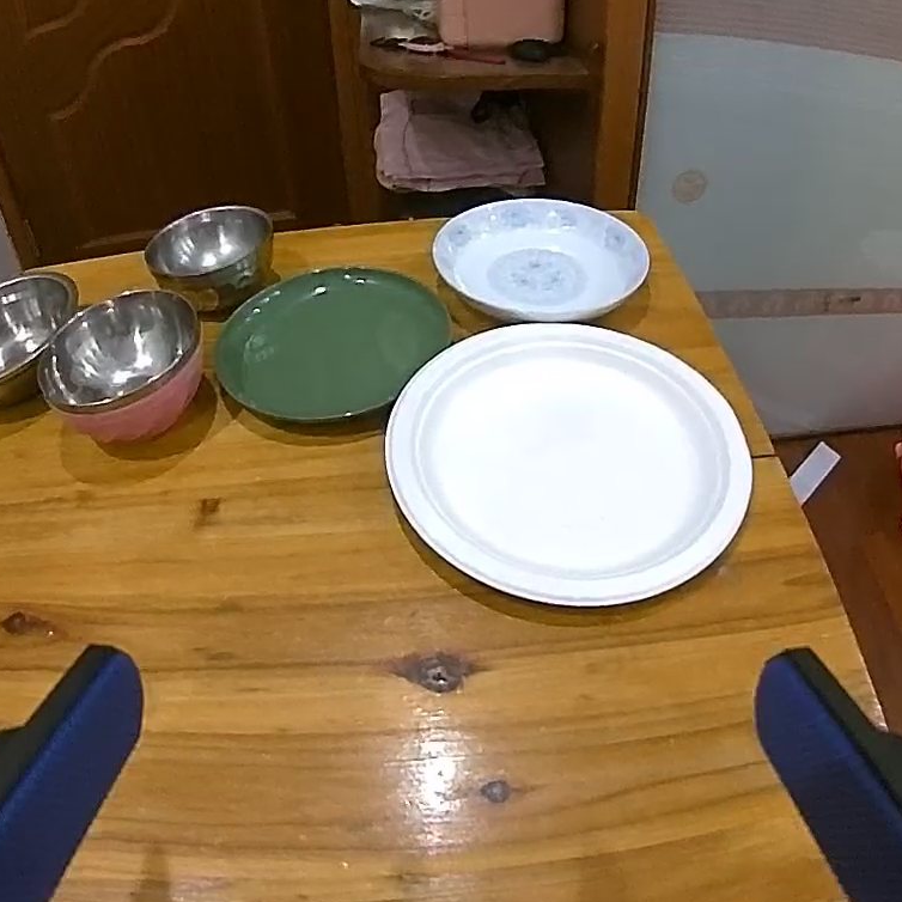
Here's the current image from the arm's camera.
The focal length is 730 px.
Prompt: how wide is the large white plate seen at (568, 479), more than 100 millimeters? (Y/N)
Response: Y

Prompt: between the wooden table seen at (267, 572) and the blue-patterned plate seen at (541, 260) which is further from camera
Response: Farther: the blue-patterned plate

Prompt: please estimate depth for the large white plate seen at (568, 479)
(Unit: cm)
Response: The depth is 45.5 centimeters.

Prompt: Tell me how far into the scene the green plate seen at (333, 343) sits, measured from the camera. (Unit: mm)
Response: Estimated at 544 millimeters.

